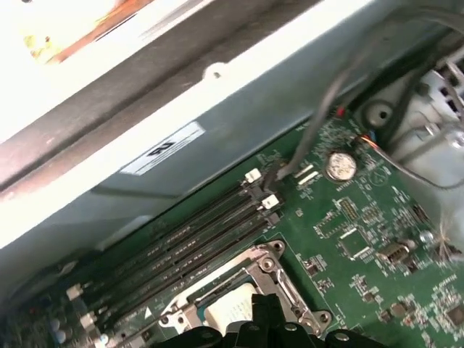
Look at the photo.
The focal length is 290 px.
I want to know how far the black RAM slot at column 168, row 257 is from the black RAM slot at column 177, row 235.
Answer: 0.7 inches.
